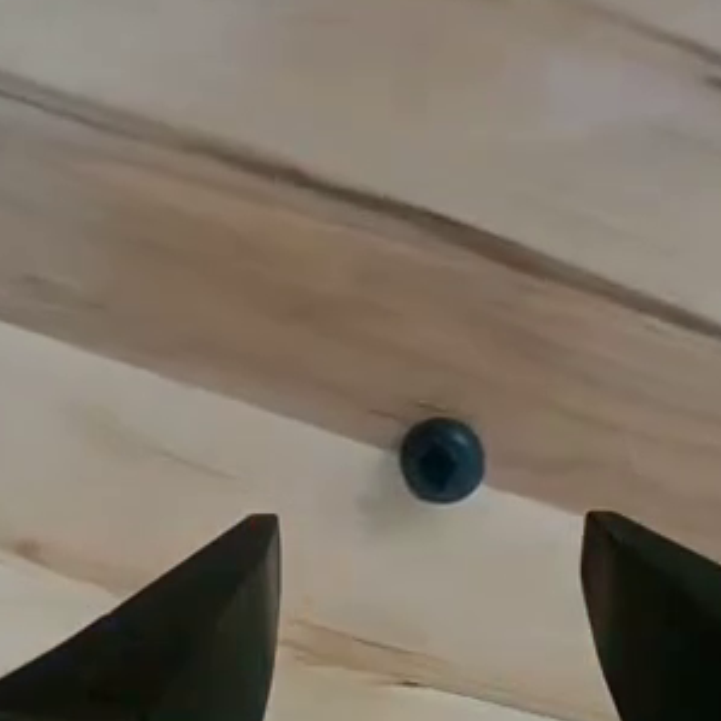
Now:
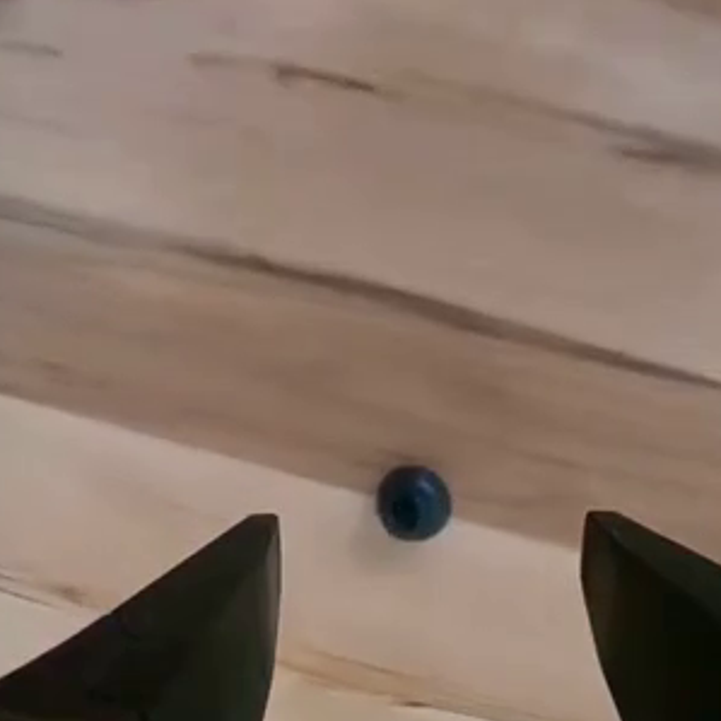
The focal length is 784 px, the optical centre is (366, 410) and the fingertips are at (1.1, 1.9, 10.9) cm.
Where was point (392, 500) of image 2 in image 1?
[419, 457]
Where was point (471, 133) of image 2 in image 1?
[551, 45]
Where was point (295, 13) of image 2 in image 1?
out of view
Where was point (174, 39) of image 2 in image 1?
out of view
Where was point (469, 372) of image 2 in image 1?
[513, 317]
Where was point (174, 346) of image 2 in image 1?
[183, 265]
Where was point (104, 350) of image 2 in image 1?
[98, 265]
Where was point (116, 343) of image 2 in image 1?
[113, 257]
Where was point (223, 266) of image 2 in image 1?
[253, 176]
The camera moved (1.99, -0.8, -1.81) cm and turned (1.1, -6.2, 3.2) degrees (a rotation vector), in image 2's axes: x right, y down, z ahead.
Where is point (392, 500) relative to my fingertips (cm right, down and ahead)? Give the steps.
Match in image 1: (419, 457)
Lens distortion: small
Corrected for the turn = (419, 457) rotated by (-1.1, 6.2, -3.2) degrees = (508, 467)
Shift in x = 508 − 392 = 116 px
Pixels from centre = 508 − 366 = 142 px
Depth = (focal length × move right − pixels from centre × move ahead) / shift = (784 × 1.99 − 142 × (-1.81)) / 116 = (1560.16 − (-257.02)) / 116 = 1817.18 / 116 = 15.7 cm
Right of the camera = (x − centre x) × depth / focal length = (392 − 366) × 15.7 / 784 = 0.5 cm
Down from the camera = (y − centre y) × depth / focal length = (500 − 410) × 15.7 / 784 = 1.8 cm
From the fingertips = (right, down, depth) − fingertips = (0.5, 1.8, 15.7) − (1.1, 1.9, 10.9) = (-0.6, -0.1, 4.8) cm
Between the fingers? no
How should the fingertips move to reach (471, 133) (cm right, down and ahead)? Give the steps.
Match in image 1: (551, 45)
Lens distortion: small
Corrected for the turn = (551, 45) rotated by (-1.1, 6.2, -3.2) degrees = (620, 40)
Shift in x = 620 − 471 = 149 px
Pixels from centre = 620 − 366 = 254 px
Depth = (focal length × move right − pixels from centre × move ahead) / shift = (784 × 1.99 − 254 × (-1.81)) / 149 = (1560.16 − (-459.74)) / 149 = 2019.9 / 149 = 13.6 cm
Right of the camera = (x − centre x) × depth / focal length = (471 − 366) × 13.6 / 784 = 1.8 cm
Down from the camera = (y − centre y) × depth / focal length = (133 − 410) × 13.6 / 784 = -4.8 cm
From the fingertips = (right, down, depth) − fingertips = (1.8, -4.8, 13.6) − (1.1, 1.9, 10.9) = (0.7, -6.7, 2.7) cm
Between the fingers? no
